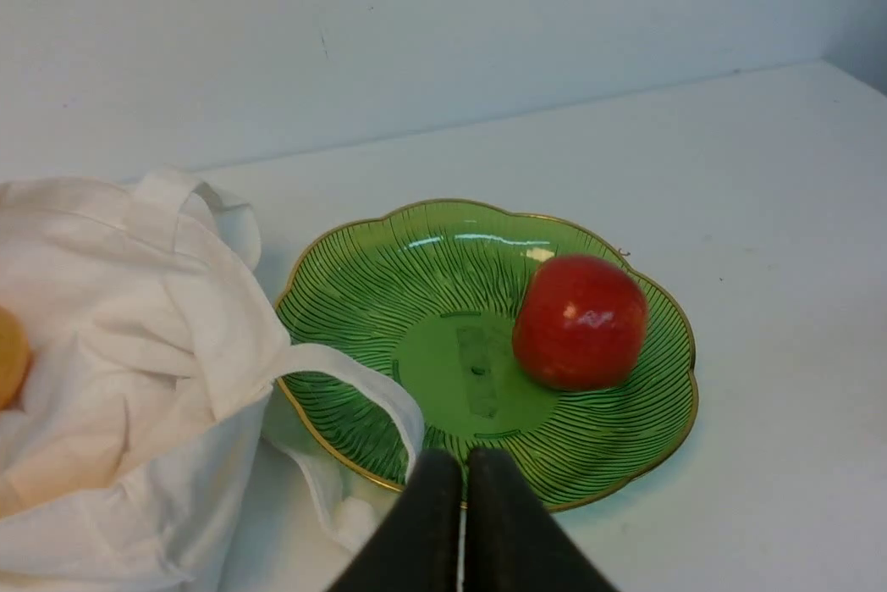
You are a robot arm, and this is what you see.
> Estimate how far from the lens the red apple-like fruit at (580, 322) is. Tell me briefly.
Maybe 414 millimeters.
> Give me the width of the red apple-like fruit at (580, 322), please. Tell me briefly.
Somewhere near 70 millimeters.
> If you measured straight from the red apple-like fruit at (580, 322) to the white cloth bag at (118, 339) with a ruler, what would you get? Tell me briefly.
~260 millimeters
